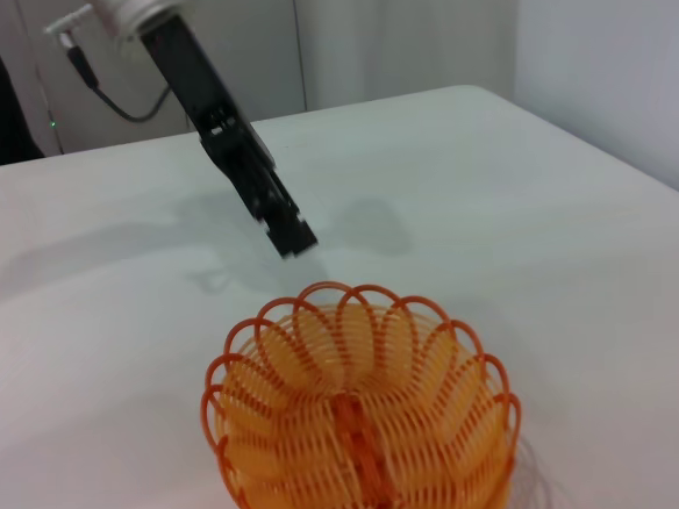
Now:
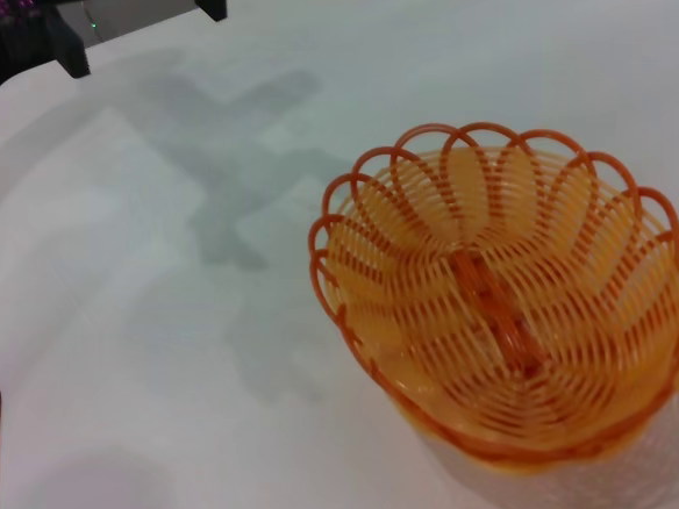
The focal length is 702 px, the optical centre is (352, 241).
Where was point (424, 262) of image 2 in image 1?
[311, 402]
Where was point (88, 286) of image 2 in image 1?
out of view
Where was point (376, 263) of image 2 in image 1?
[267, 399]
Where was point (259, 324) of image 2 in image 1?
[155, 446]
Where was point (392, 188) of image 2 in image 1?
[292, 334]
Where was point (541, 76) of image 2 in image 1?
[439, 245]
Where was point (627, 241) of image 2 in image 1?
[473, 399]
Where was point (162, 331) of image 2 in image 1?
[61, 445]
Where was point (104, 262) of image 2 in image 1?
[16, 372]
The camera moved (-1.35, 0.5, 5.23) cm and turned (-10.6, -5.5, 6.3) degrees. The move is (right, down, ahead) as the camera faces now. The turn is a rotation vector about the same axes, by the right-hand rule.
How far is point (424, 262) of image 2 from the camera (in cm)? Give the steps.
Match in image 1: (311, 402)
Lens distortion: small
Without the rotation = (311, 402) rotated by (10.6, 5.5, -6.3) degrees = (389, 269)
Parallax in x = 389 - 424 = -35 px
Pixels from centre = 389 - 352 = 37 px
Depth = (focal length * move right - pixels from centre * move ahead) / parallax = (702 * (-1.35) - 37 * 5.23) / (-35) = (-947.7 - 193.51) / (-35) = -1141.21 / (-35) = 32.6 cm
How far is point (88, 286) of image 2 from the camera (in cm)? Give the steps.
Match in image 1: out of view, so can't triangulate
Estimated depth: about 39.8 cm
